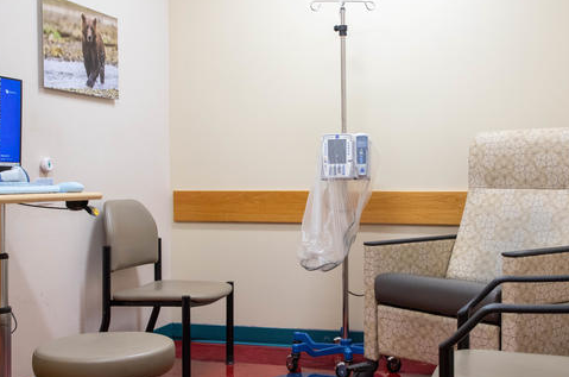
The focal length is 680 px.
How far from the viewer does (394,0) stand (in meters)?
3.70

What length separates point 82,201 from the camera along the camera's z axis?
8.02 feet

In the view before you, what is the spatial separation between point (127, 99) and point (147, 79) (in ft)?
0.84

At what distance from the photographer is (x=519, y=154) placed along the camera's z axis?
310 centimetres

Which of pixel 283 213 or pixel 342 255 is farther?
pixel 283 213

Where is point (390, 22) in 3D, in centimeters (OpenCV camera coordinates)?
(58, -92, 371)

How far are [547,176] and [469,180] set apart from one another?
389mm

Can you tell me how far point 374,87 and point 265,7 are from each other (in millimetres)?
802

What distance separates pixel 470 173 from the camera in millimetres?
3291

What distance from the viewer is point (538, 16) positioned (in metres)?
3.46

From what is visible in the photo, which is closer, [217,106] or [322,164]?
[322,164]

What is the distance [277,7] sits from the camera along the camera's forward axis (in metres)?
3.90

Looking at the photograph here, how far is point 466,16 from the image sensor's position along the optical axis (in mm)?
3581

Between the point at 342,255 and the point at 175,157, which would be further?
the point at 175,157

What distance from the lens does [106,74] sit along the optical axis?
3444 millimetres

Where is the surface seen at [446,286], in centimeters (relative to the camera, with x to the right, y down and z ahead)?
(66, 40, 275)

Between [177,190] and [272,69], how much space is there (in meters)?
0.92

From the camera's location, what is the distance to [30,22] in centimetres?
297

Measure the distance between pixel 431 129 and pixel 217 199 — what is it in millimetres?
1299

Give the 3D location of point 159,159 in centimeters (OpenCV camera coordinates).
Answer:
(-73, -17, 400)

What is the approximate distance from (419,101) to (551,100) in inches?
26.6
